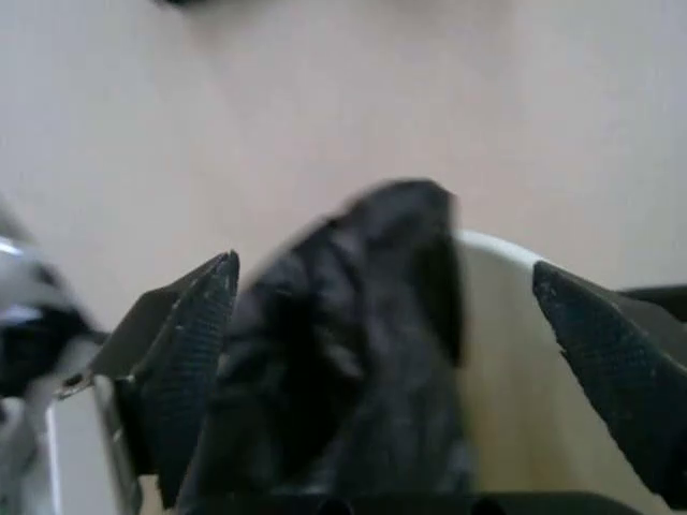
[request] Is the spot at (x=592, y=129) more than 19 cm from where the picture was taken?
[A] No [B] Yes
[reply] B
[request] How far away does the spot at (x=349, y=30) sit from the point where this was shot?
[A] 23.5 cm [B] 33.8 cm [C] 16.3 cm [D] 48.7 cm
[reply] B
[request] Is the camera more than 10 cm away from the spot at (x=471, y=47)?
[A] No [B] Yes
[reply] B
